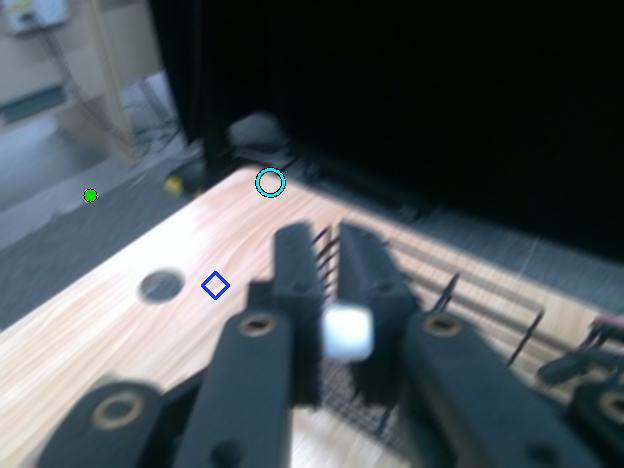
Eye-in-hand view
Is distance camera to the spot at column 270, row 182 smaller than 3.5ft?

Yep.

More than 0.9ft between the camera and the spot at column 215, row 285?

Yep.

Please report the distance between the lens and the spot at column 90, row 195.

5.1ft.

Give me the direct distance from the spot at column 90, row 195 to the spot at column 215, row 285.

4.4ft.

